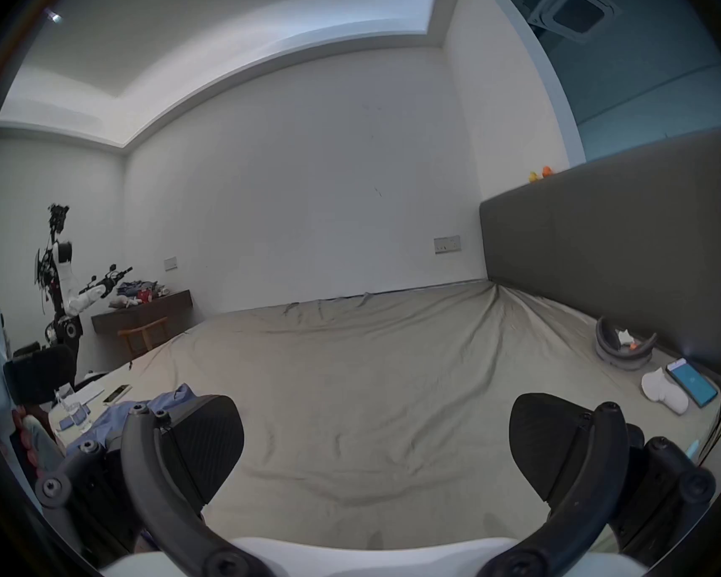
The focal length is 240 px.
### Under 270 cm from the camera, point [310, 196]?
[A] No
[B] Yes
[B]

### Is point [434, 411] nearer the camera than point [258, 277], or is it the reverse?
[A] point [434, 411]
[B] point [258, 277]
[A]

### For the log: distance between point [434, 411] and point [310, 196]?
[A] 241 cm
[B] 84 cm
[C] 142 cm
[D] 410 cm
[C]

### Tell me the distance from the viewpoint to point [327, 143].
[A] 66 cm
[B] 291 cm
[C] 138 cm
[C]

